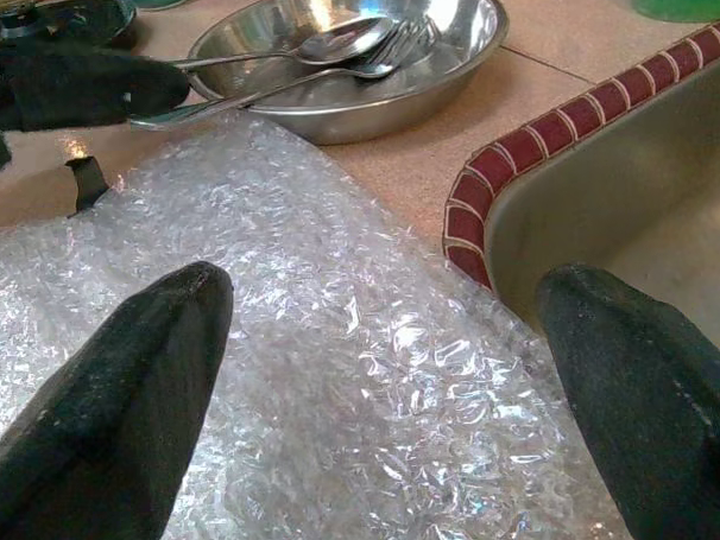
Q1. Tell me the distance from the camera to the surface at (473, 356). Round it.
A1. Roughly 12 centimeters.

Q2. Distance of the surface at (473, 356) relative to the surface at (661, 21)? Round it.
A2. Looks like 27 centimeters.

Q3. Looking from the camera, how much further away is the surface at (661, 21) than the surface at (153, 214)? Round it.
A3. Approximately 9 centimeters.

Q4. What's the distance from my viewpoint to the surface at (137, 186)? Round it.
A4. Maybe 20 centimeters.

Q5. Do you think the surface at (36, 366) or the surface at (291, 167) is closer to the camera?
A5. The closer one is the surface at (36, 366).

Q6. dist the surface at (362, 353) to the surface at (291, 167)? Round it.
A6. 9 centimeters

